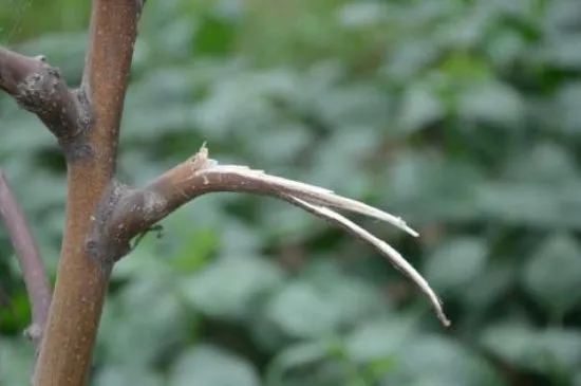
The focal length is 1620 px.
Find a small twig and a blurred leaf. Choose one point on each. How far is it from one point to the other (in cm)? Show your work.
Small twig: pixel (379, 246), depth ~ 67.9 cm
Blurred leaf: pixel (321, 306), depth ~ 128.1 cm
Difference across the image ~ 6.8 cm
Depth difference = 128.1 - 67.9 = 60.2 cm
Distance = sqrt(difference across the image**2 + depth difference**2) = sqrt(6.8**2 + 60.2**2) = 60.6 cm
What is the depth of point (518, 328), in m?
1.369
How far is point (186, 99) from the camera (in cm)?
159.4
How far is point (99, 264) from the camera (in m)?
0.690
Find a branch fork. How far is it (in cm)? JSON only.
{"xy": [237, 180], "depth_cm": 67.2}
